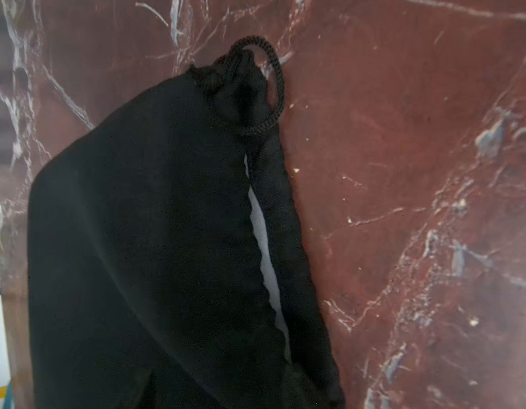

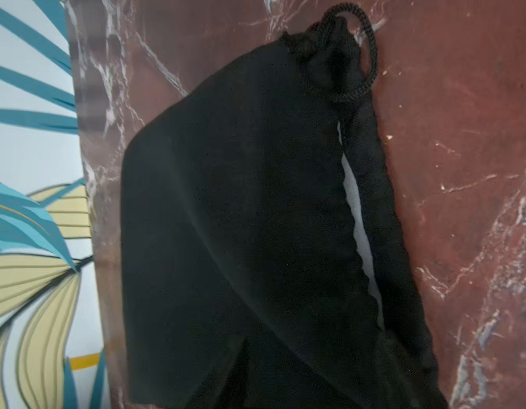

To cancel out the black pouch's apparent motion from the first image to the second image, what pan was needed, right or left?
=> right
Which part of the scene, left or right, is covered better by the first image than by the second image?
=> right
